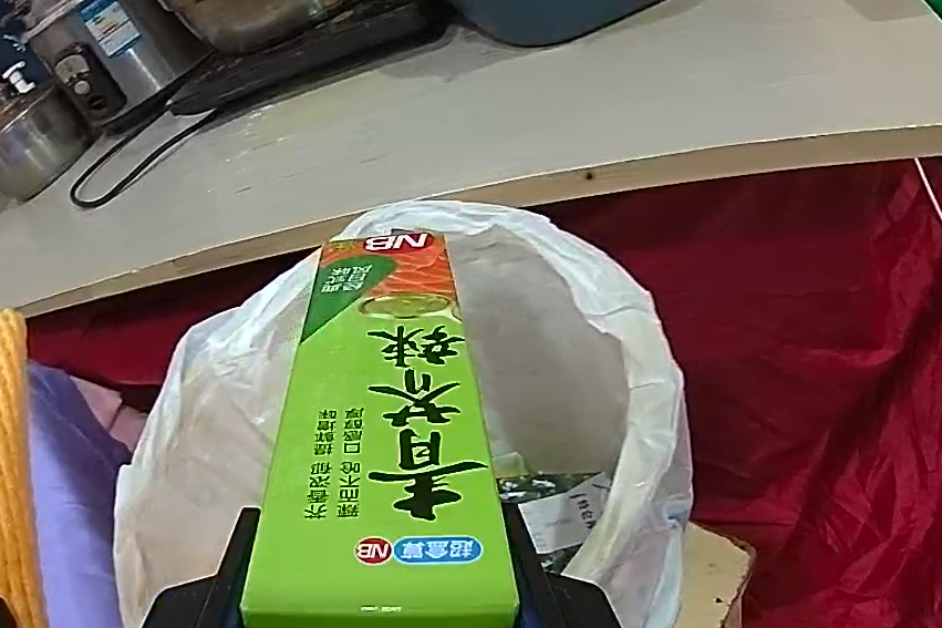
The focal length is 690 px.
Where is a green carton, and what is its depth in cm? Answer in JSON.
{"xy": [379, 596], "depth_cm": 9.2}
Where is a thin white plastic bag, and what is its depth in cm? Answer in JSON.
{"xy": [582, 387], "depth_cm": 34.0}
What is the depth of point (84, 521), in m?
0.374
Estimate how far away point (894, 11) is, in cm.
26.9
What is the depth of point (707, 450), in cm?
57.4
